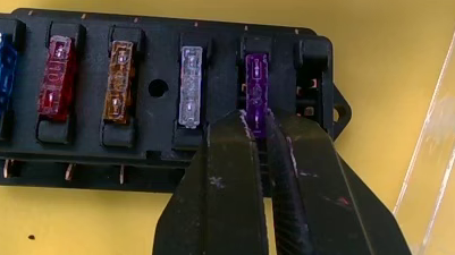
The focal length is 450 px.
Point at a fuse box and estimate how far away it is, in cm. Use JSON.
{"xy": [117, 95], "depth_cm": 10.4}
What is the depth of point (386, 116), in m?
0.135
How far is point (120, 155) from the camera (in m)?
0.105
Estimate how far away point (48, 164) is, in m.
0.117
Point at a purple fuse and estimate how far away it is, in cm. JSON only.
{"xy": [255, 61], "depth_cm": 11.0}
